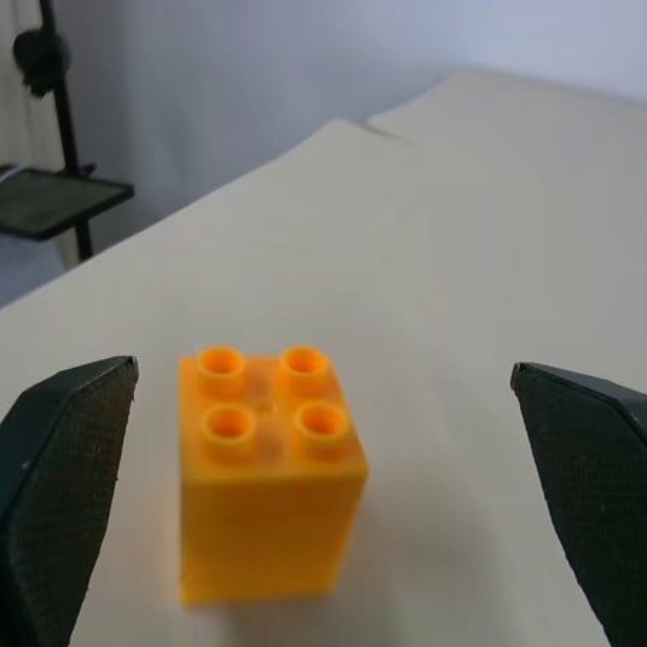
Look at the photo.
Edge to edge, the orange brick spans 3.3 centimetres.
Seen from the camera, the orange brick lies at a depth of 9.8 centimetres.
